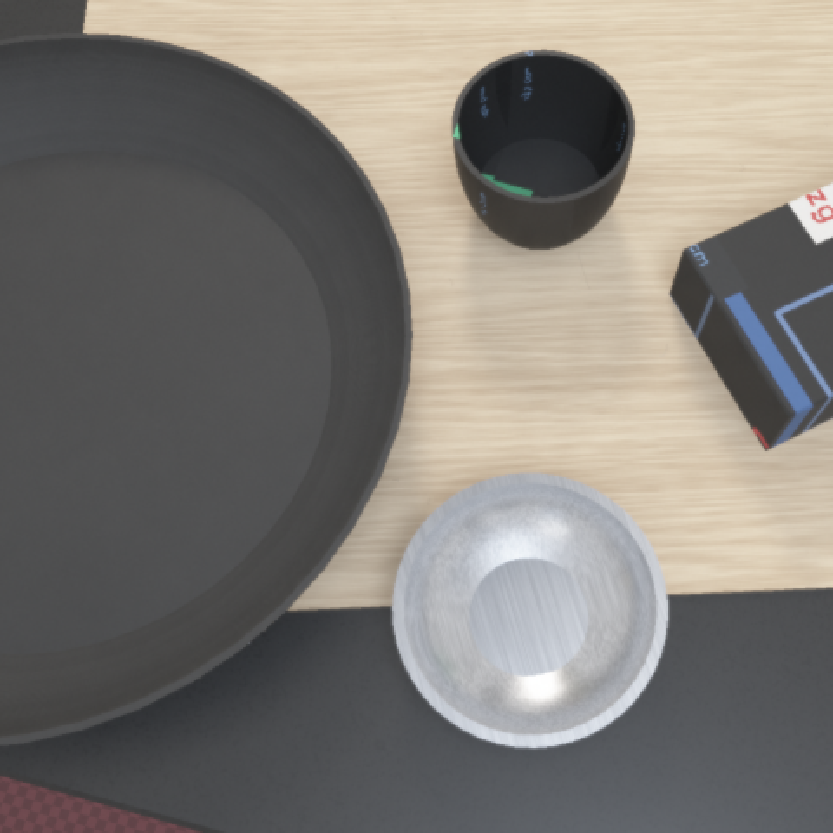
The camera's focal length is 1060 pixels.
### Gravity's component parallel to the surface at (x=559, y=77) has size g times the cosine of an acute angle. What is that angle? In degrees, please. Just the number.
2

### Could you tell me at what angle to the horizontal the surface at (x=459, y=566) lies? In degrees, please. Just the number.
30

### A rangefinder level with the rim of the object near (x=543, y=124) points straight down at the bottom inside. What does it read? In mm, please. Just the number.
42

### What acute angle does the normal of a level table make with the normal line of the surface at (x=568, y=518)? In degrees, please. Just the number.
43

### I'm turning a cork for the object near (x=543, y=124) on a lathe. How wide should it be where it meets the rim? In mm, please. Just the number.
60

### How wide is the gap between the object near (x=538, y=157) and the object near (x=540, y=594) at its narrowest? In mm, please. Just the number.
90

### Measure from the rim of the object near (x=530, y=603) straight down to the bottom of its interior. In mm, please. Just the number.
21

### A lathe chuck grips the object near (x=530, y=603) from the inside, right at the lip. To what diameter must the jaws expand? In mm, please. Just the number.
81

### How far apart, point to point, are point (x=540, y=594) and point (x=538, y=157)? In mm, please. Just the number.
173

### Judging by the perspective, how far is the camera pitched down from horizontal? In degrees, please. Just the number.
68

